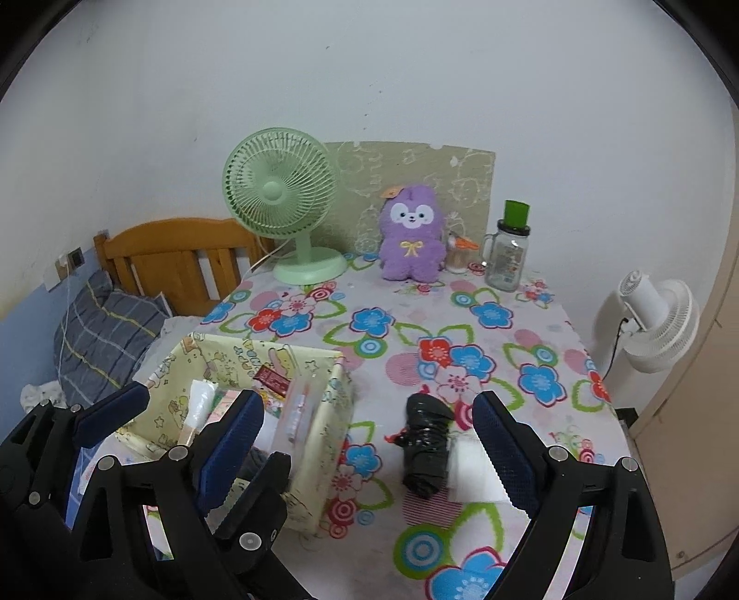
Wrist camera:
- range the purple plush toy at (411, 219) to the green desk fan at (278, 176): 11 inches.
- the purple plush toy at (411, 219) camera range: 22 inches.
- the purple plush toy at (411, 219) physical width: 5 inches.
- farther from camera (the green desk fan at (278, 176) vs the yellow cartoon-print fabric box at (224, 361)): The green desk fan.
